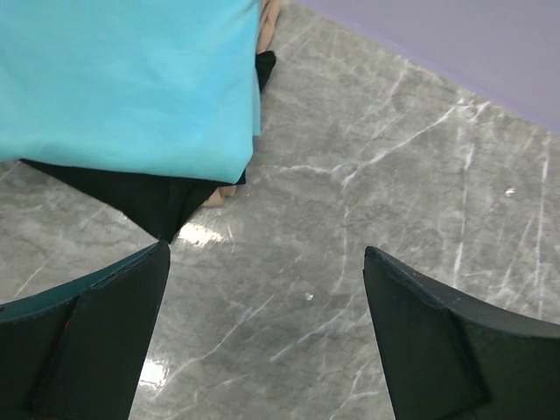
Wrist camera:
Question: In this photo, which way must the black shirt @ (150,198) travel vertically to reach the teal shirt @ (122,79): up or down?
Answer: up

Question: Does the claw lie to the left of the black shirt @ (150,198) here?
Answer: No

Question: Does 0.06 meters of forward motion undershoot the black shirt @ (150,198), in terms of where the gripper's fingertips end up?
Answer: Yes

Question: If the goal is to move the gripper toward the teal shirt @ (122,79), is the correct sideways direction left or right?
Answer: left

